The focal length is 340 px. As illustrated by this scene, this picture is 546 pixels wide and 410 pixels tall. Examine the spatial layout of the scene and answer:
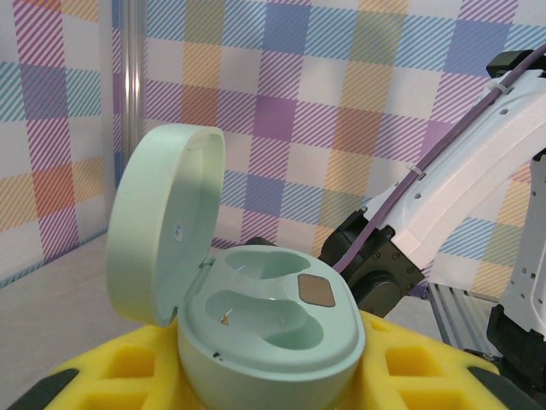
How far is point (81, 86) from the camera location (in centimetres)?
64.8

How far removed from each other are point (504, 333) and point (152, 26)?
0.837 metres

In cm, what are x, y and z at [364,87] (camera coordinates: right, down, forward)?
(19.1, -23.5, 66.2)

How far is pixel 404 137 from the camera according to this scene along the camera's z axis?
2.197 feet

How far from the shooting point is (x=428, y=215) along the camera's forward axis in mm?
269

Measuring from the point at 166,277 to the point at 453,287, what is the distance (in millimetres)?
801

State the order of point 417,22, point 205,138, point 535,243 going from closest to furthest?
point 205,138 < point 535,243 < point 417,22

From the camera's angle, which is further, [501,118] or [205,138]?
[501,118]

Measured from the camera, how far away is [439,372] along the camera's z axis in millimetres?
62

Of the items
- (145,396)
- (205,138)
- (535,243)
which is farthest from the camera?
(535,243)

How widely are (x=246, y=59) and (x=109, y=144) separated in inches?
14.26

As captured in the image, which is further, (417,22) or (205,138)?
(417,22)

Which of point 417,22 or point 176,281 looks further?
point 417,22

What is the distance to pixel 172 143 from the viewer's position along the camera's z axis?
0.063 meters

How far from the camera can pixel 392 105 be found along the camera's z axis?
659mm

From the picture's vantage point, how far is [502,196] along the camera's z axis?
653mm

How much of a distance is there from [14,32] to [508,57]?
64.9 centimetres

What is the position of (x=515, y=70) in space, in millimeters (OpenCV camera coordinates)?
(206, -113, 276)

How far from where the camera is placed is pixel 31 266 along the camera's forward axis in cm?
61.2

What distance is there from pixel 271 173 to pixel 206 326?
707mm

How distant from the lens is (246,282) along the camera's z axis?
7.9cm

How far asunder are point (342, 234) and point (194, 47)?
23.39 inches

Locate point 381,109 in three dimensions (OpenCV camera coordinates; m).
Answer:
(0.226, -0.192, 0.666)
